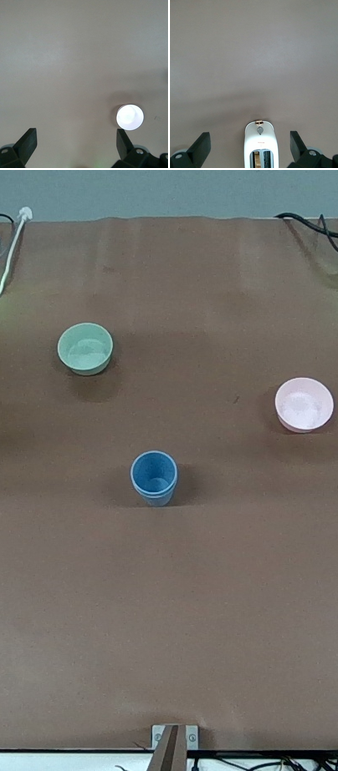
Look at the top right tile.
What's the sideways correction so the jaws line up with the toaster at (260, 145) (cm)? 1.8 to the right
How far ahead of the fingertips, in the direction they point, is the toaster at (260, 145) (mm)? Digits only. 320
